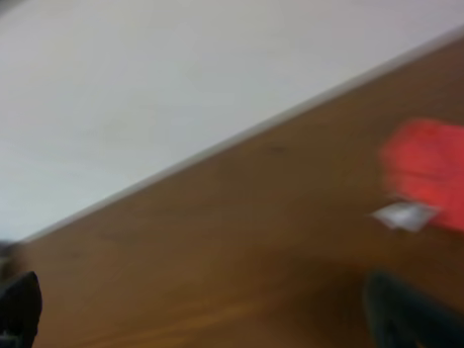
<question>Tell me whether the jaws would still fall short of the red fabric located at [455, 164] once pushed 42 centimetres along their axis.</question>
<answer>No</answer>
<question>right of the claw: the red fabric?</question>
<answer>Yes</answer>
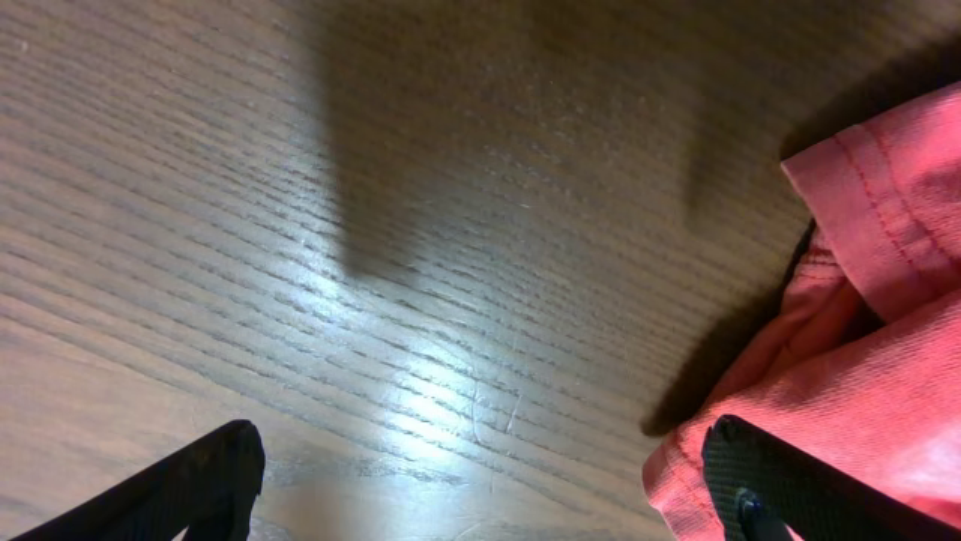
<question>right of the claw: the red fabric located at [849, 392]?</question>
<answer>Yes</answer>
